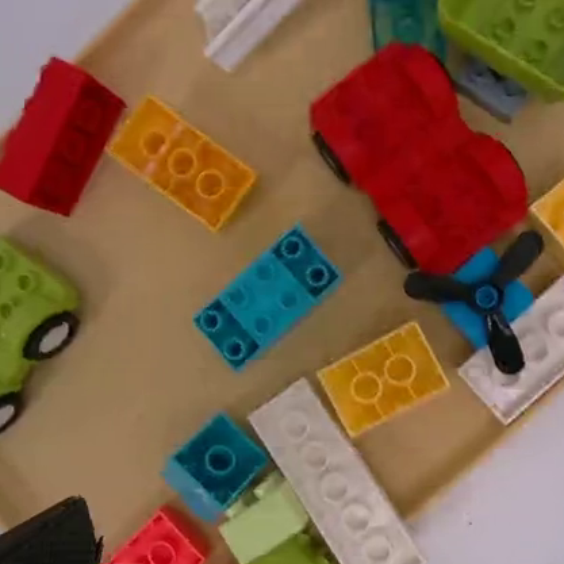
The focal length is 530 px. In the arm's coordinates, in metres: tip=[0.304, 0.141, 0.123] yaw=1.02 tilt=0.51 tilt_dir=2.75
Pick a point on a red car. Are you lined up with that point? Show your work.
Red car: at (444, 185)
Where the gripper would land: (379, 426)
Error right in the picture ≈ 0.028 m
Error up in the picture ≈ 0.101 m
Picture right, in the arm's axes = (cos(yaw), sin(yaw)) = (cos(1.02), sin(1.02)) = (0.523, 0.852)
Picture up, in the arm's axes = (-sin(yaw), cos(yaw)) = (-0.852, 0.523)
Move = error right * picture right + error up * picture up = 0.028 * (0.523, 0.852) + 0.101 * (-0.852, 0.523) = (-0.071, 0.077) m
Target = tip + move = (0.304, 0.141) + (-0.071, 0.077) = (0.233, 0.218) m
Length of the move = sqrt((-0.071)^2 + 0.077^2) = 0.105 m
Lined up (within 0.02 m)? 0.105 >= 0.02, so no
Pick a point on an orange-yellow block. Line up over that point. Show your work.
Orange-yellow block: at (195, 172)
Where the gripper would land: (379, 426)
Error right in the picture ≈ -0.080 m
Error up in the picture ≈ 0.112 m
Picture right, in the arm's axes = (cos(yaw), sin(yaw)) = (cos(1.02), sin(1.02)) = (0.523, 0.852)
Picture up, in the arm's axes = (-sin(yaw), cos(yaw)) = (-0.852, 0.523)
Move = error right * picture right + error up * picture up = -0.080 * (0.523, 0.852) + 0.112 * (-0.852, 0.523) = (-0.137, -0.010) m
Target = tip + move = (0.304, 0.141) + (-0.137, -0.010) = (0.167, 0.131) m
Length of the move = sqrt((-0.137)^2 + (-0.010)^2) = 0.137 m
Already lined up (within 0.02 m)? 0.137 >= 0.02, so no
